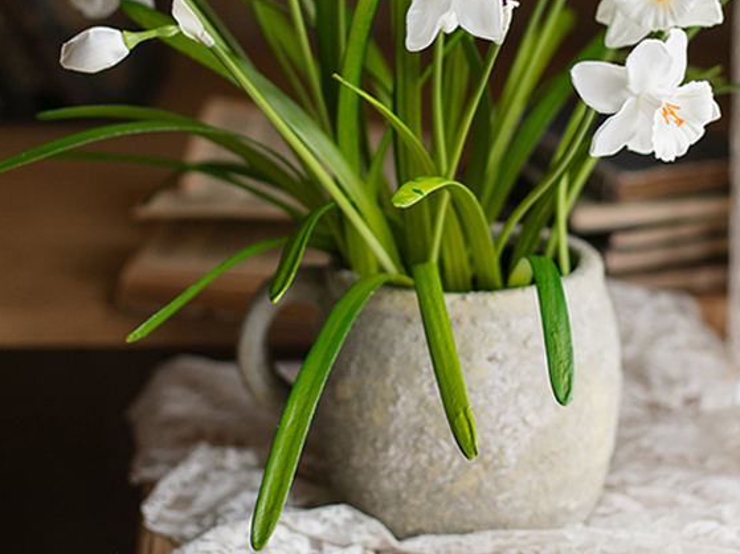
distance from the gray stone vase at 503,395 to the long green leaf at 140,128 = 196 millimeters
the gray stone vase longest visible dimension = 160 millimeters
